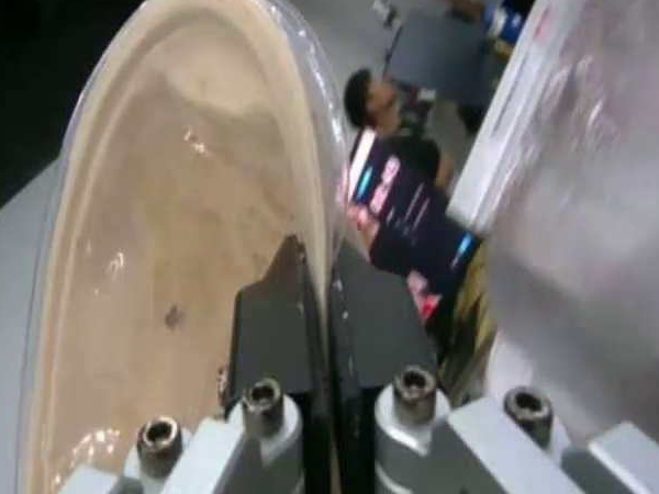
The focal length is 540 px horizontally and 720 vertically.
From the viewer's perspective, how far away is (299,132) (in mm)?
133

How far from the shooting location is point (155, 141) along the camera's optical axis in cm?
19.2

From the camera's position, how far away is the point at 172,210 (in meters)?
0.199

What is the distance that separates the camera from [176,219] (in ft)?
0.654

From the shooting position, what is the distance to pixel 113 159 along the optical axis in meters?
0.195

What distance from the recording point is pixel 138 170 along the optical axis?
197mm

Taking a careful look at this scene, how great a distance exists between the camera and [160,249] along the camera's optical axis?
20.4cm

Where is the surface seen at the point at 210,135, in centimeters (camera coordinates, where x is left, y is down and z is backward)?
(4.2, -2.9, -18.3)

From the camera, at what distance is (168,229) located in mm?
201

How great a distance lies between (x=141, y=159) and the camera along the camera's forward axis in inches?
7.69
